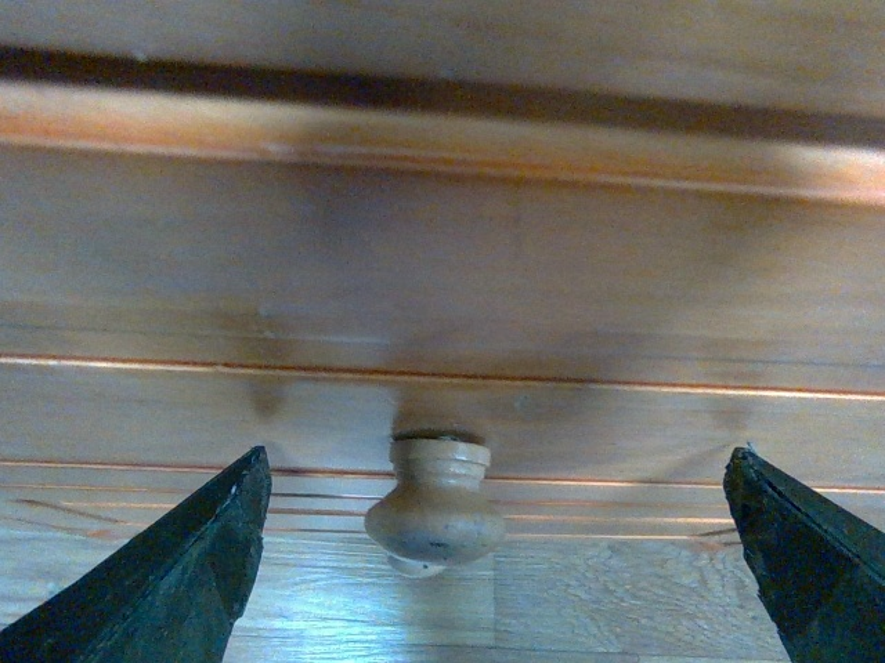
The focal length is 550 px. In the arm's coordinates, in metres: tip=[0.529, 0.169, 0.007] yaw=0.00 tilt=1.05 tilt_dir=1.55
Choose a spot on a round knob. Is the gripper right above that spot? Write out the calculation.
Round knob: at (432, 504)
Spot straight below the gripper: (486, 461)
Offset right in the picture: about -0.010 m
Offset up in the picture: about -0.009 m
Picture right, in the arm's axes = (cos(yaw), sin(yaw)) = (cos(0.00), sin(0.00)) = (1.000, 0.000)
Picture up, in the arm's axes = (-sin(yaw), cos(yaw)) = (0.000, 1.000)
Move = offset right * picture right + offset up * picture up = -0.010 * (1.000, 0.000) + (-0.009) * (0.000, 1.000) = (-0.010, -0.009) m
New position = tip + move = (0.529, 0.169) + (-0.010, -0.009) = (0.519, 0.160) m
Length of the move = sqrt((-0.010)^2 + (-0.009)^2) = 0.013 m
Lined up (within 0.02 m)? 0.013 < 0.02, so yes
